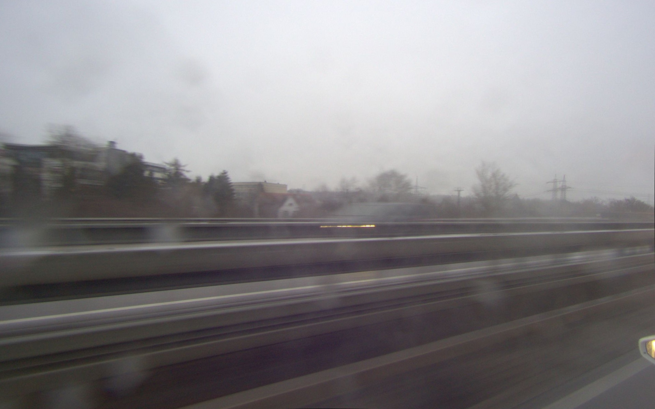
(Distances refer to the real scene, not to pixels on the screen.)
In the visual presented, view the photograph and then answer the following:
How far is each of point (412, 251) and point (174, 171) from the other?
79.8 metres

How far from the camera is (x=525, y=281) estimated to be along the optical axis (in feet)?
14.2

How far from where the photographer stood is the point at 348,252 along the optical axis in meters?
3.13

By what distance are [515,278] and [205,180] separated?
76.7 meters

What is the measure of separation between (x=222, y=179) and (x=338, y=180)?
113 feet

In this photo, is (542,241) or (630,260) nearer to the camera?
(542,241)

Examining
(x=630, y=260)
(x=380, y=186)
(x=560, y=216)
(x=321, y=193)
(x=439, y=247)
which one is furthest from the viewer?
(x=321, y=193)

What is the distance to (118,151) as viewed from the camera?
236ft

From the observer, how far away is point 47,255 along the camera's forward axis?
258 centimetres

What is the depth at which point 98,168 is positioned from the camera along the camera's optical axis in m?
33.1

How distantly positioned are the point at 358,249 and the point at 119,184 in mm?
78053

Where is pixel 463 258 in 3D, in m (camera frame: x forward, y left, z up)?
(5.64, -2.25, -0.84)

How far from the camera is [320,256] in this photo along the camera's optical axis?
9.74 ft

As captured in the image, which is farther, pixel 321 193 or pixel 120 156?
pixel 120 156

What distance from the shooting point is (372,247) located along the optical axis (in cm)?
327

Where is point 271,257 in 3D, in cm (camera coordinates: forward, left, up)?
(277, 48, -40)

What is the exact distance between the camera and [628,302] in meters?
5.50

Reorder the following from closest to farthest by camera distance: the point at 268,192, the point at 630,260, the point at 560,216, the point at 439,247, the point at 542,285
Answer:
1. the point at 439,247
2. the point at 542,285
3. the point at 630,260
4. the point at 560,216
5. the point at 268,192

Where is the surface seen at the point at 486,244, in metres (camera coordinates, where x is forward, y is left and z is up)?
(4.16, -1.94, -0.45)

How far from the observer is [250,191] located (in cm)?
2036

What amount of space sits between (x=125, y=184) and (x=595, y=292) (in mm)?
78707

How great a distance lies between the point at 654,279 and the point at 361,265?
7522 mm

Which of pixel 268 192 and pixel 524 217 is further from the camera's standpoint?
pixel 268 192
